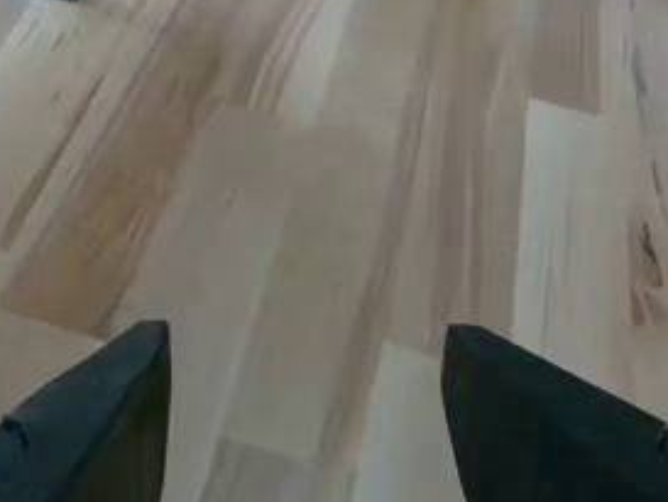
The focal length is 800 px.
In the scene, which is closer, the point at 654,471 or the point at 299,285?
the point at 654,471

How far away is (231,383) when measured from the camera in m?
0.26

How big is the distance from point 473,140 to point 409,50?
0.186ft

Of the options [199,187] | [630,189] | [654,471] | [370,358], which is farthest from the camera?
[630,189]

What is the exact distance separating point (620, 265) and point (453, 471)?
0.12 m

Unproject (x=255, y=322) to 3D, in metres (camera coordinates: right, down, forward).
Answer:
(-0.027, 0.024, 0.269)

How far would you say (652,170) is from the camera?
0.35m

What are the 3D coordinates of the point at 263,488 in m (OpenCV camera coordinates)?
(-0.022, 0.071, 0.239)

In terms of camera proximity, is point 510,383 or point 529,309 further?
point 529,309

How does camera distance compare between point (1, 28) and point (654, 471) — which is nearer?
point (654, 471)

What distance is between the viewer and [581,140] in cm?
35.3

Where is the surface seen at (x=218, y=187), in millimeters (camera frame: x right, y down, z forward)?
(-44, -24, 297)

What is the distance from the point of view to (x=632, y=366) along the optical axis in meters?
0.29

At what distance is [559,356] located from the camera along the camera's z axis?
0.948 feet

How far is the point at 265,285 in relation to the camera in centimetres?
27.8

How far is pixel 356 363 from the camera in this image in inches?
10.58

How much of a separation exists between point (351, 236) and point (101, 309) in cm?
9.6

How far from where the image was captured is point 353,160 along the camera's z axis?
0.32 metres

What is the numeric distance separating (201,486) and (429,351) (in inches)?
3.57

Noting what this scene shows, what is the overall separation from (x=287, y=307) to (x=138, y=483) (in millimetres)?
192

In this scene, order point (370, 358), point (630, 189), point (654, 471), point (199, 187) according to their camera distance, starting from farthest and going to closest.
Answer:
point (630, 189) → point (199, 187) → point (370, 358) → point (654, 471)

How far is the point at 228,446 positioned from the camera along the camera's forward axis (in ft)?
0.80

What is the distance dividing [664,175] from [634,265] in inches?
2.19
